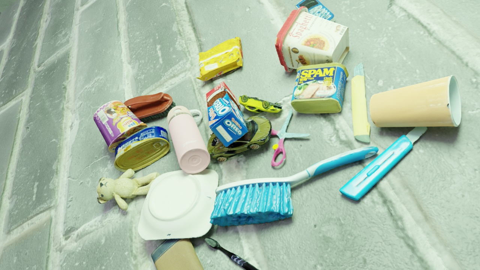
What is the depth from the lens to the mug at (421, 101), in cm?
56.3
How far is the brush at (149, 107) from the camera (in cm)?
91.7
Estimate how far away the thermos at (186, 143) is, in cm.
77.8
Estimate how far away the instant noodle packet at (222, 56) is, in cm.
89.3
